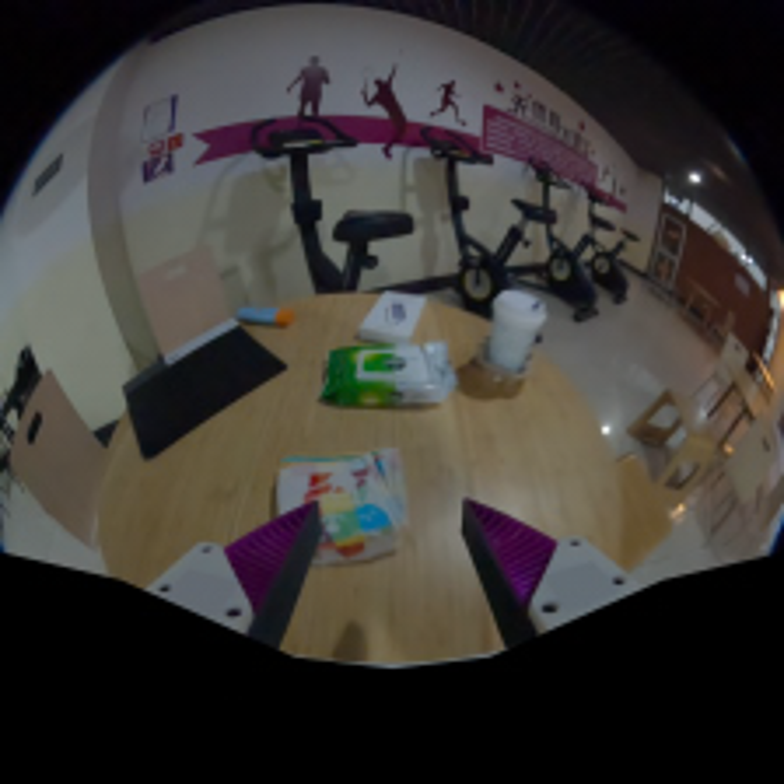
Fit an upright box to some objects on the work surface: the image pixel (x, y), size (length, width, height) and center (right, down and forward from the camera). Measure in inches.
1. green wet wipes pack: [404, 372], [8.2, 4.3, 1.8], [-0.3, -1.0, 19.9] in

